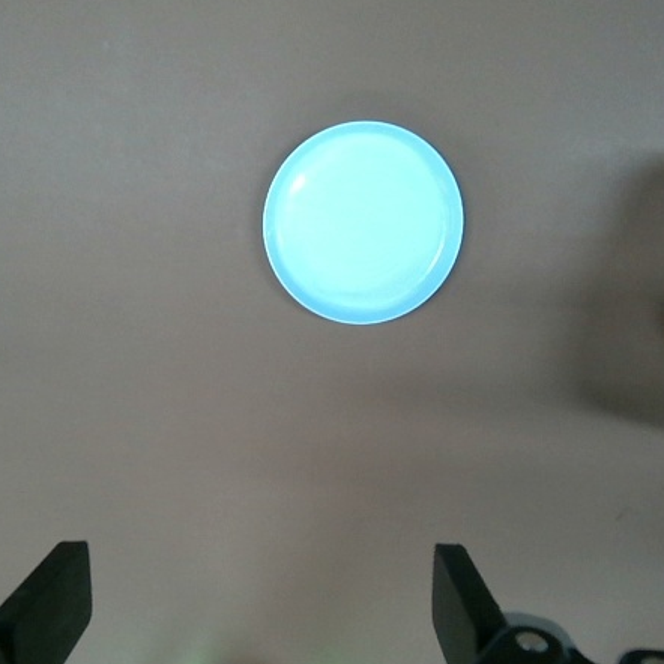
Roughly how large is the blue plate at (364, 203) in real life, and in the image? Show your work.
Real span ≈ 18.5 cm
Edges: (363, 122), (363, 323)
Apparent span = 323 − 122 = 201 px
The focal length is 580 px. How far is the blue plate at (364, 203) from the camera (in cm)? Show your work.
Distance = focal length × real span ÷ apparent span = 580 × 18.5 ÷ 201 = 53.4 cm
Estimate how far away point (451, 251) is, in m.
0.547
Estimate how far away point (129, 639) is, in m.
0.701
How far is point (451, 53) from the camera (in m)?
0.518
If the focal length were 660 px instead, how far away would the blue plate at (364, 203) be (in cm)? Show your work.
Distance = focal length × real span ÷ apparent span = 660 × 18.5 ÷ 201 = 60.7 cm
